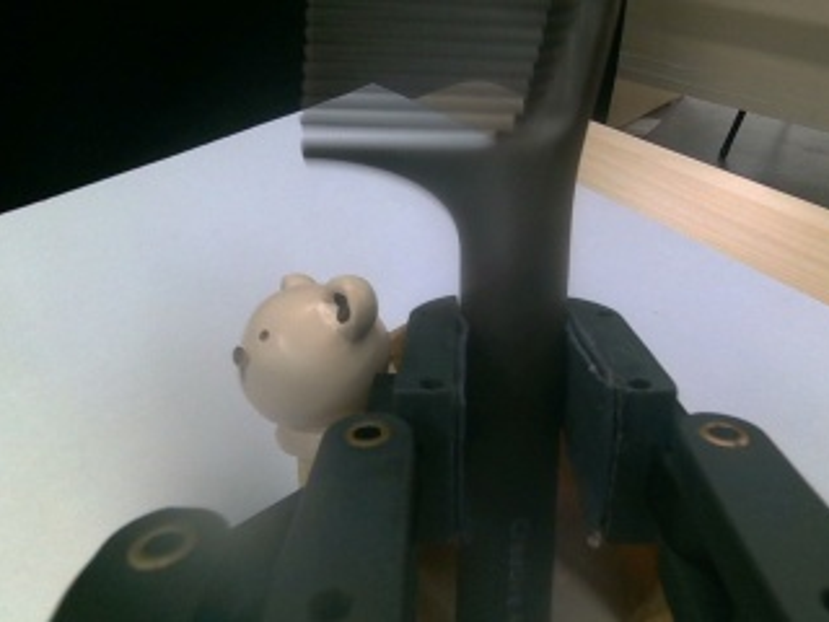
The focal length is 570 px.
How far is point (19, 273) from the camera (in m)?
0.302
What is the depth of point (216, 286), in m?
0.274
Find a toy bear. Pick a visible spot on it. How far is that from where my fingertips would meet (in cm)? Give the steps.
Where the fingertips would meet: pixel (504, 343), depth ≈ 11.2 cm
Toy bear: pixel (309, 356), depth ≈ 8.9 cm
Ahead = object depth - fingertip depth = 8.9 - 11.2 = -2.3 cm
Right of the fingertips ≈ -3.3 cm
Down from the fingertips ≈ 0.1 cm
Total distance = √(ahead² + right² + down²) = √((-2.3)² + (-3.3)² + 0.1²) = 4.0 cm
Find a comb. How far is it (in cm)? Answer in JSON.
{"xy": [452, 84], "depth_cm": 8.3}
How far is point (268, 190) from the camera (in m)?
0.343
